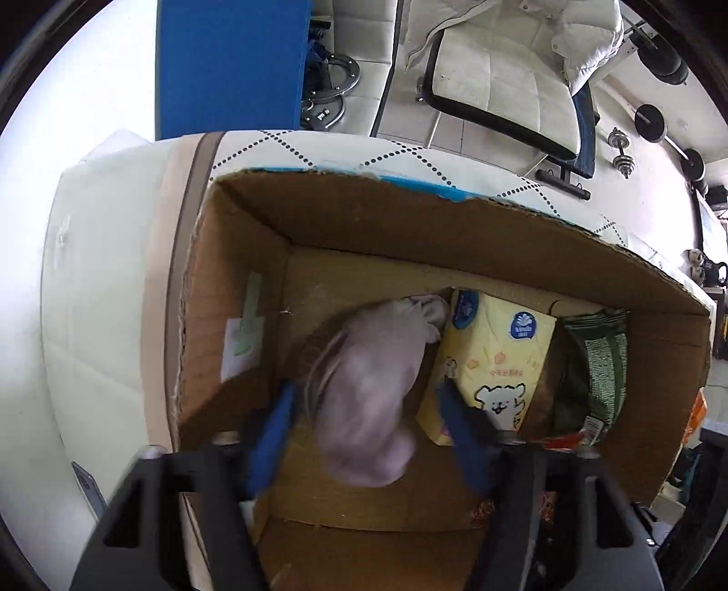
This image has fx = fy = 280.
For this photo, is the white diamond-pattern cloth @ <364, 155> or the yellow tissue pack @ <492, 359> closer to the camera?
yellow tissue pack
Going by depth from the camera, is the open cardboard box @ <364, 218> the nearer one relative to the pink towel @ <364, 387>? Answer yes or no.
Yes
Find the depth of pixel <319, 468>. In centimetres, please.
19.4
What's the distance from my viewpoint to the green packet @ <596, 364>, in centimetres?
15.1
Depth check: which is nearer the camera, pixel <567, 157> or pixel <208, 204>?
pixel <208, 204>
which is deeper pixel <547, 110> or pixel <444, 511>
pixel <547, 110>
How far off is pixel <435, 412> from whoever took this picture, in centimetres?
15.8
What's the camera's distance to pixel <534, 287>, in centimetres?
18.5
